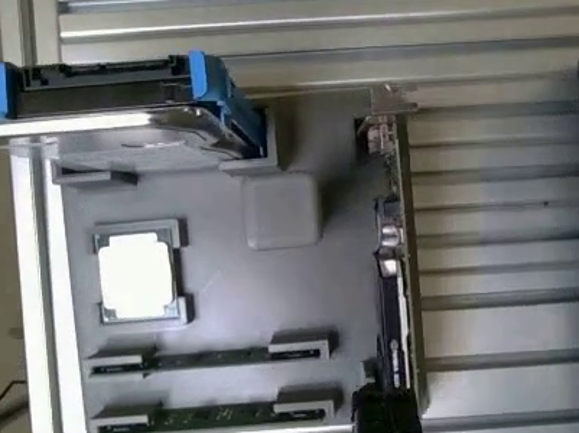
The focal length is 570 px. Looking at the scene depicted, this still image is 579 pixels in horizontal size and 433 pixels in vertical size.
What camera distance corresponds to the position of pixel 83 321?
0.36 metres

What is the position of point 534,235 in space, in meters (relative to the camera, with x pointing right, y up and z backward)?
(0.155, -0.012, -0.346)

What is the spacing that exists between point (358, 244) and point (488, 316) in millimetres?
96

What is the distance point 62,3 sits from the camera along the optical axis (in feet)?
1.25

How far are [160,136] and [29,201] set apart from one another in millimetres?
180

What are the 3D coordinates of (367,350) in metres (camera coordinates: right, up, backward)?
(0.048, -0.082, -0.342)

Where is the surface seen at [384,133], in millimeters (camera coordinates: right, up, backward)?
(46, 40, -275)

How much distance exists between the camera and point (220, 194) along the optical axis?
1.167 feet

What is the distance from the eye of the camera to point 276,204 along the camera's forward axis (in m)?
0.21

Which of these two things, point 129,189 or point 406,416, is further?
point 129,189

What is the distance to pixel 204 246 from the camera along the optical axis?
1.168 feet

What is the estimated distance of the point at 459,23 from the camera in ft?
1.16

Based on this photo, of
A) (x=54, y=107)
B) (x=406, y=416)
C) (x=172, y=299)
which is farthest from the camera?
(x=172, y=299)

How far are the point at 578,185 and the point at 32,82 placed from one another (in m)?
0.30

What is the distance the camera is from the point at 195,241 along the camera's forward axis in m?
0.36

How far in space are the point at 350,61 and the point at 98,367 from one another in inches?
9.50

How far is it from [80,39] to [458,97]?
24.1cm

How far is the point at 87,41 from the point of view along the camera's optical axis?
0.38 m

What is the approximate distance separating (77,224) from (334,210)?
160 mm

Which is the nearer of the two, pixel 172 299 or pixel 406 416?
pixel 406 416

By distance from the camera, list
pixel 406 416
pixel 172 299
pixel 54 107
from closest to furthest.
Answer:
1. pixel 406 416
2. pixel 54 107
3. pixel 172 299

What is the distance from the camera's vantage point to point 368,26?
0.36 meters

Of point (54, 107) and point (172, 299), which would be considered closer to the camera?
point (54, 107)
